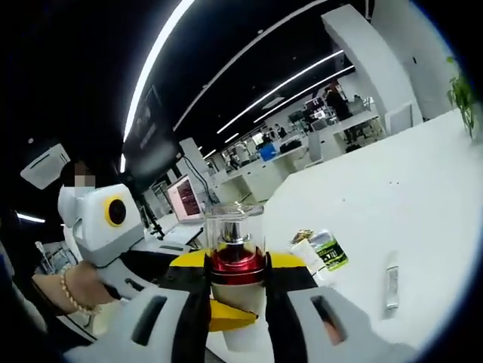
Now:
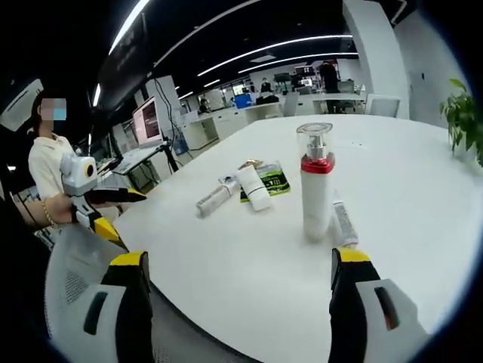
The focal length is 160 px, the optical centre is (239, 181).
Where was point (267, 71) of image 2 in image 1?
[280, 113]
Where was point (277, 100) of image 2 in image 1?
[300, 144]
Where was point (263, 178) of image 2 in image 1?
[319, 252]
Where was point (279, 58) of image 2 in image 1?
[287, 98]
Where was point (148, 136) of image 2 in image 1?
[188, 213]
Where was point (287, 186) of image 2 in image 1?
[344, 257]
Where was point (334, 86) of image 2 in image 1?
[346, 112]
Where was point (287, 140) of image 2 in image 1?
[329, 197]
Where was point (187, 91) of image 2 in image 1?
[210, 149]
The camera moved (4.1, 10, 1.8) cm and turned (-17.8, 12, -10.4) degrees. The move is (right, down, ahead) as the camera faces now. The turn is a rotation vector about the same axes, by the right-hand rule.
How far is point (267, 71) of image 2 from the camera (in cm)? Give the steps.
Same point in image 1: (280, 113)
Lens distortion: too large to triangulate
Depth ≈ 480.2 cm
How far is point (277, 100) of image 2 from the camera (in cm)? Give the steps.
Same point in image 1: (300, 144)
Lens distortion: too large to triangulate
Depth ≈ 233.7 cm
